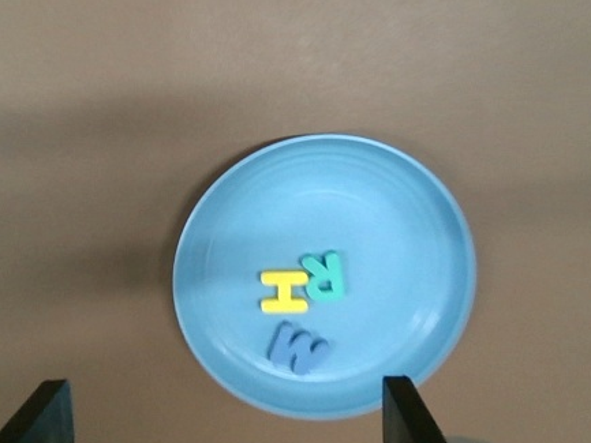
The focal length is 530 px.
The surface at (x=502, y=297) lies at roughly 39.4 centimetres from the camera.
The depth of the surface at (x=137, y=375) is 38.2 centimetres.
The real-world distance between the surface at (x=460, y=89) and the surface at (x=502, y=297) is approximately 15.4 centimetres.
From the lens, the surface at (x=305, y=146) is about 33.5 centimetres away.
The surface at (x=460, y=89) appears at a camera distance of 35.1 centimetres.
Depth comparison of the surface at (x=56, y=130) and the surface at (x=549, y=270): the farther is the surface at (x=549, y=270).
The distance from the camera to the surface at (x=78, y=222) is 34.9 centimetres.
